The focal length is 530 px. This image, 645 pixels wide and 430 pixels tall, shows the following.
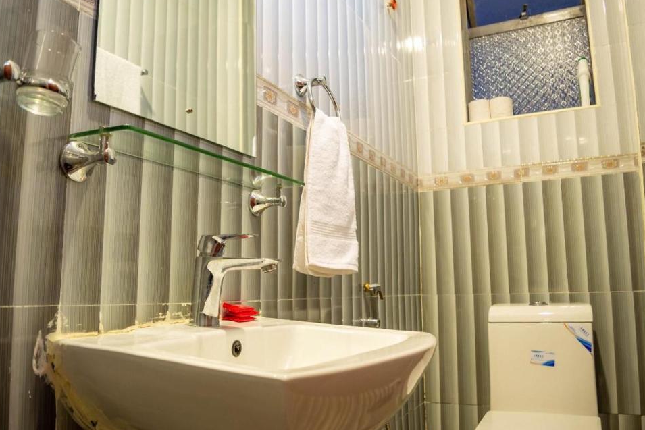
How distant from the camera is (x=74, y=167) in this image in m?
0.90

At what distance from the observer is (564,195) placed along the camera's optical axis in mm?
2480

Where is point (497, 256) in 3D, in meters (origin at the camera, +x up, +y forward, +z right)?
(-0.20, 2.56, 0.84)

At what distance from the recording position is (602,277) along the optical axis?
2371 mm

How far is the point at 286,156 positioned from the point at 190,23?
48 cm

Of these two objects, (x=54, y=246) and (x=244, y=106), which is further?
(x=244, y=106)

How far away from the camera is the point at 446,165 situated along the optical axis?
2735 millimetres

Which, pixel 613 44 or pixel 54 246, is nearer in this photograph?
pixel 54 246

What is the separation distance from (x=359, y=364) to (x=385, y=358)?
6 centimetres

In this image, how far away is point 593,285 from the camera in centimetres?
238

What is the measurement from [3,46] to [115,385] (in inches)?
21.7

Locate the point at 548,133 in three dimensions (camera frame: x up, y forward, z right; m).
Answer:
(0.39, 2.57, 1.09)

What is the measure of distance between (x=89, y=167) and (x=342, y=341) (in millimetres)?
601

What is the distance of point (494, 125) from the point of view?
2.68 metres

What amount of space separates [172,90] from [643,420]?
90.7 inches

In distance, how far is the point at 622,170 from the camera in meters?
2.39

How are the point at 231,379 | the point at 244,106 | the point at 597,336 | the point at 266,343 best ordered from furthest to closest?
the point at 597,336, the point at 244,106, the point at 266,343, the point at 231,379

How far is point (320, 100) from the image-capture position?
1.80 m

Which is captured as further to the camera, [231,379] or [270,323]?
[270,323]

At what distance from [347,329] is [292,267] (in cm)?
48

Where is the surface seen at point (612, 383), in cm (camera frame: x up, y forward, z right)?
(-73, 230, 125)

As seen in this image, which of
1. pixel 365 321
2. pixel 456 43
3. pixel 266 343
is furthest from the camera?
pixel 456 43

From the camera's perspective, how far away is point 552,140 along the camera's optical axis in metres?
2.56
